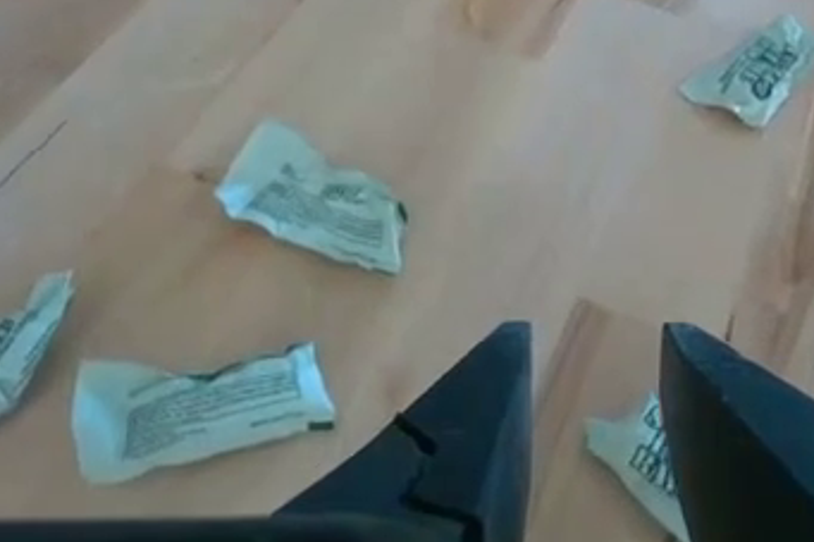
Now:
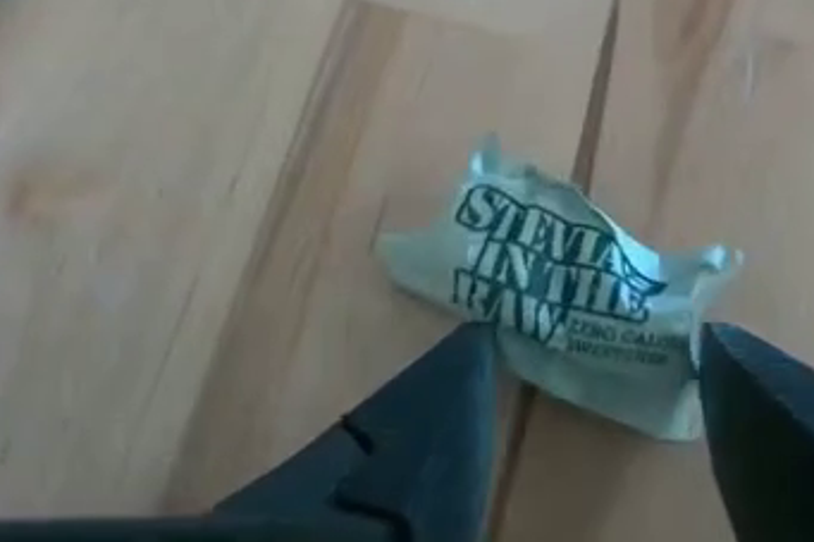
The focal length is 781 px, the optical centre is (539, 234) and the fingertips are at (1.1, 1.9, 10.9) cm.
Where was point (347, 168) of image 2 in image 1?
[574, 395]
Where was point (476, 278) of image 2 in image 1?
[649, 452]
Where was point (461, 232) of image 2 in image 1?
[646, 428]
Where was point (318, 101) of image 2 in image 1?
[561, 354]
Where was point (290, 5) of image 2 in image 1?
[547, 300]
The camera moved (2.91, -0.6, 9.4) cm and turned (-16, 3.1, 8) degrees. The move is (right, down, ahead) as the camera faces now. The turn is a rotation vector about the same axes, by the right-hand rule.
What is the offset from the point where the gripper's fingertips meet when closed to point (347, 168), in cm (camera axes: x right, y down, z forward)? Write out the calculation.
Same point in image 1: (574, 395)
Lens distortion: small
With the camera's turn undone = (574, 395) rotated by (16, -3.1, -8) degrees = (538, 172)
Parallax in x = 538 - 347 = 191 px
Pixels from centre = 538 - 539 = -1 px
Depth = (focal length * move right - pixels from centre * move ahead) / parallax = (781 * 2.91 - (-1) * 9.4) / 191 = (2272.71 - (-9.4)) / 191 = 2282.11 / 191 = 11.9 cm
Right of the camera = (x - centre x) * depth / focal length = (347 - 539) * 11.9 / 781 = -2.9 cm
Down from the camera = (y - centre y) * depth / focal length = (168 - 234) * 11.9 / 781 = -1.0 cm
Offset = (right, down, depth) - fingertips = (-2.9, -1.0, 11.9) - (1.1, 1.9, 10.9) = (-4.0, -2.9, 1.0) cm
Would the fingertips close on that exact spot? no
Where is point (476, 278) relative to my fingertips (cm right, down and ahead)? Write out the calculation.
Same point in image 1: (649, 452)
Lens distortion: small
With the camera's turn undone = (649, 452) rotated by (16, -3.1, -8) degrees = (616, 215)
Parallax in x = 616 - 476 = 140 px
Pixels from centre = 616 - 539 = 77 px
Depth = (focal length * move right - pixels from centre * move ahead) / parallax = (781 * 2.91 - 77 * 9.4) / 140 = (2272.71 - 723.8) / 140 = 1548.91 / 140 = 11.1 cm
Right of the camera = (x - centre x) * depth / focal length = (476 - 539) * 11.1 / 781 = -0.9 cm
Down from the camera = (y - centre y) * depth / focal length = (278 - 234) * 11.1 / 781 = 0.6 cm
Offset = (right, down, depth) - fingertips = (-0.9, 0.6, 11.1) - (1.1, 1.9, 10.9) = (-2.0, -1.3, 0.2) cm
Would the fingertips close on that exact spot? maybe
